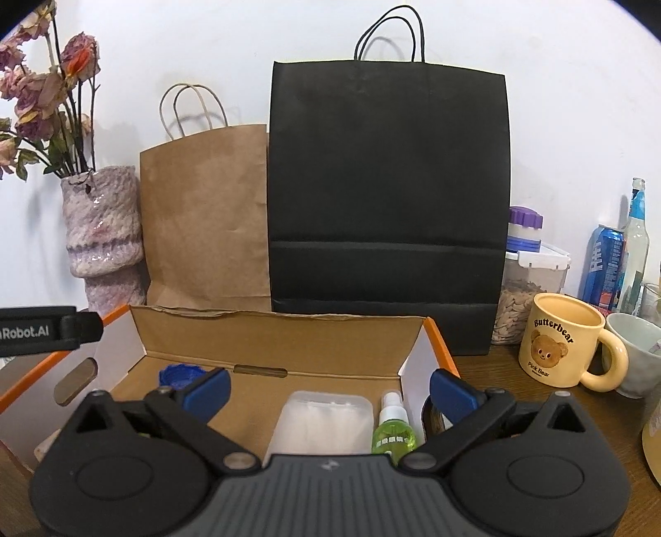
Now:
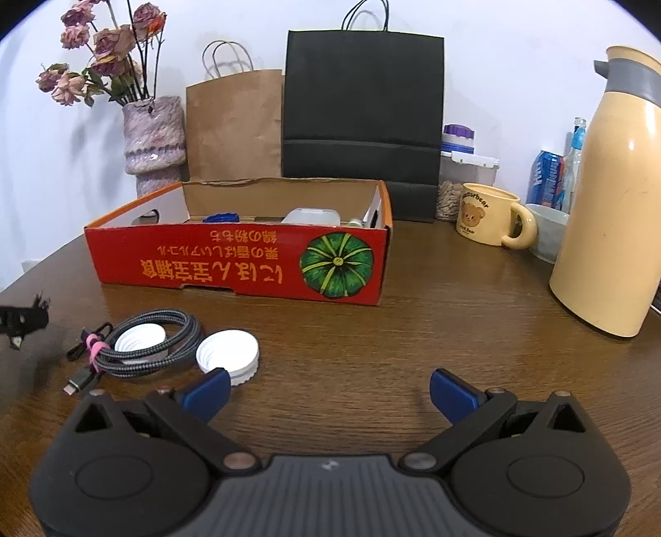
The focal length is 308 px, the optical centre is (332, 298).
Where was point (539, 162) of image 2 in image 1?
[599, 242]
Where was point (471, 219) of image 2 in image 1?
[546, 357]
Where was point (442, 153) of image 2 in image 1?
[507, 255]
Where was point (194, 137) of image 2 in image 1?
[151, 226]
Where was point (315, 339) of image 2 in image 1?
out of view
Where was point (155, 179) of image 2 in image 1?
[103, 285]
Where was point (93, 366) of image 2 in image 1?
out of view
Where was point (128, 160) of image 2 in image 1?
[70, 257]
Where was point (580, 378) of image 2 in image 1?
out of view
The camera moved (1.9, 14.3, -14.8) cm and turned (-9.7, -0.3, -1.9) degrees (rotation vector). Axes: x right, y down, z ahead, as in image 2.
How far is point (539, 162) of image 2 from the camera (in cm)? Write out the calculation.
Match in image 1: (599, 242)
Lens distortion: too large to triangulate
Depth ≈ 48.5 cm
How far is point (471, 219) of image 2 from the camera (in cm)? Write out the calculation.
Match in image 1: (546, 357)
Lens distortion: too large to triangulate
Depth ≈ 41.8 cm
